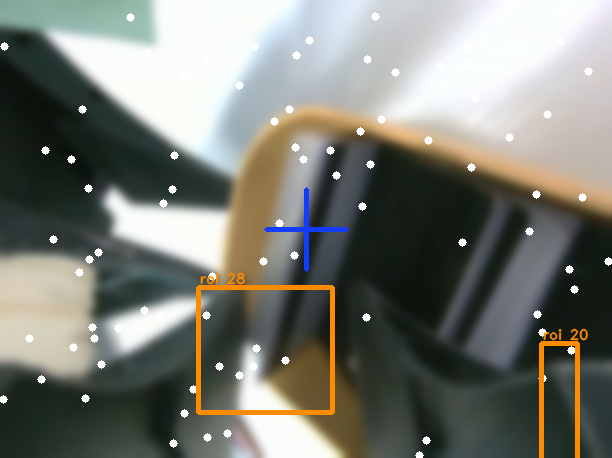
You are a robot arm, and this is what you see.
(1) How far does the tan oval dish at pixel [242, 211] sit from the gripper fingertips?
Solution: The gap is 3.9 cm.
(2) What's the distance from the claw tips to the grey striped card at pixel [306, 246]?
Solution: 1.4 cm, roughly.
